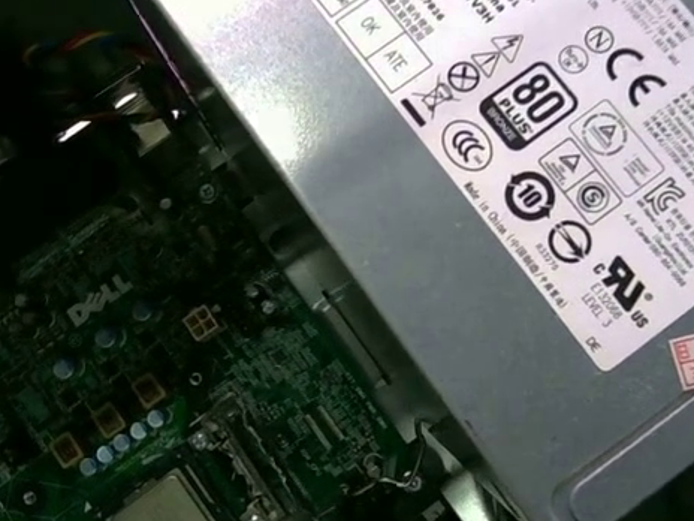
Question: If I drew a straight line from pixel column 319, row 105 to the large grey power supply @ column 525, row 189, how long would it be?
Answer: 3.1 centimetres

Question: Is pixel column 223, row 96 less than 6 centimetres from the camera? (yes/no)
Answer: no

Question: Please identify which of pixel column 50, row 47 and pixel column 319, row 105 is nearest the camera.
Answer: It's pixel column 319, row 105.

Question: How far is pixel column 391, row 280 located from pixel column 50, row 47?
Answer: I'd say 12.3 centimetres.

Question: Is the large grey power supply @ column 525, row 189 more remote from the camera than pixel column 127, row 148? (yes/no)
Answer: no

